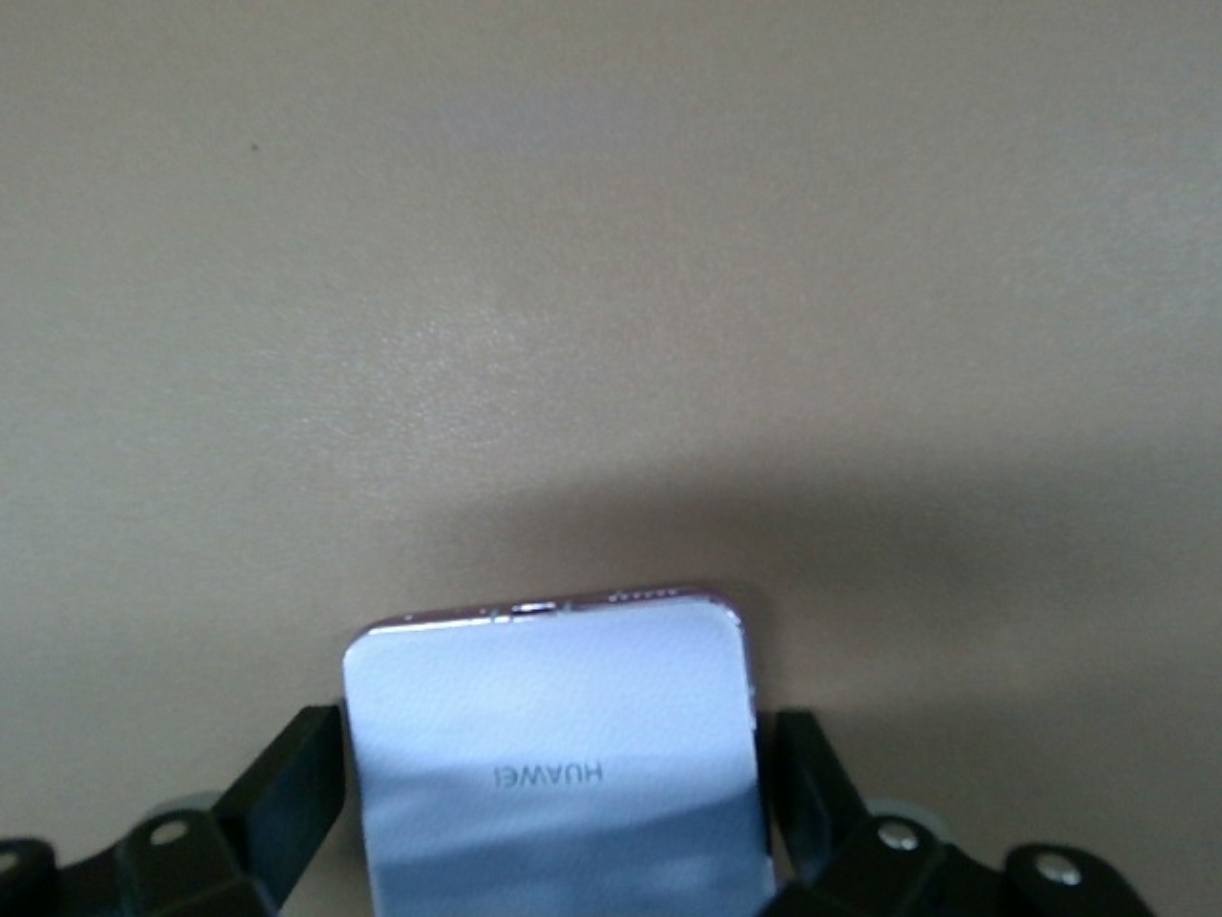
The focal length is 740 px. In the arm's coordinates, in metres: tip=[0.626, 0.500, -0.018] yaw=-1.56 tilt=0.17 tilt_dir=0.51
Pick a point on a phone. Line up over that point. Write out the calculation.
Phone: pixel (558, 765)
Where the gripper would land: (567, 730)
Gap right in the picture ≈ 0.002 m
Gap up in the picture ≈ 0.003 m
Picture right, in the arm's axes = (cos(yaw), sin(yaw)) = (cos(-1.56), sin(-1.56)) = (0.011, -1.000)
Picture up, in the arm's axes = (-sin(yaw), cos(yaw)) = (1.000, 0.011)
Move = gap right · picture right + gap up · picture up = 0.002 · (0.011, -1.000) + 0.003 · (1.000, 0.011) = (0.003, -0.002) m
Goal = tip + move = (0.626, 0.500) + (0.003, -0.002) = (0.629, 0.498) m
Length of the move = √(0.003² + (-0.002)²) = 0.004 m
Lined up before the move (within 0.02 m)? 0.004 < 0.02, so yes
